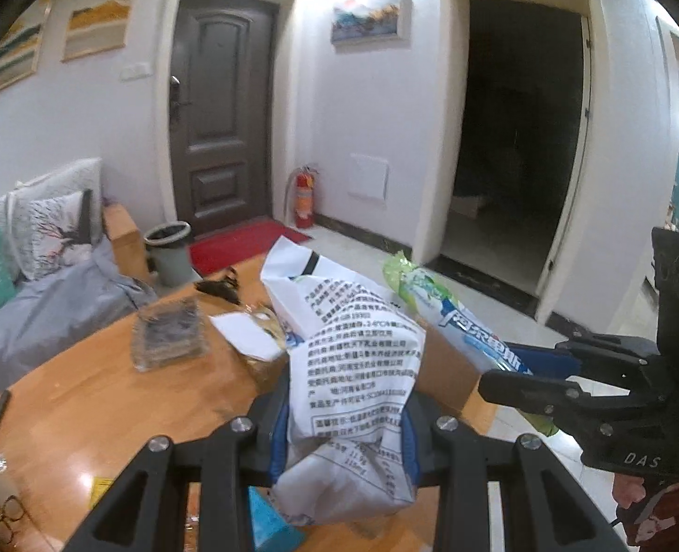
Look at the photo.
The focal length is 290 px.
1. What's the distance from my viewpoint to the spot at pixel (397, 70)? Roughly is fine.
144 cm
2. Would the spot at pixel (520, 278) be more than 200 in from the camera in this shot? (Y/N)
N
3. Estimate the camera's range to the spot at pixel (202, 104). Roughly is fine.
161 cm
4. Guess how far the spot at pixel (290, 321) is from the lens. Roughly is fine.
14 cm
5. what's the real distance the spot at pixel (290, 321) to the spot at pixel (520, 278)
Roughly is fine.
214 cm
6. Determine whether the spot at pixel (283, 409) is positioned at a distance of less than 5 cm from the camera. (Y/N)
N
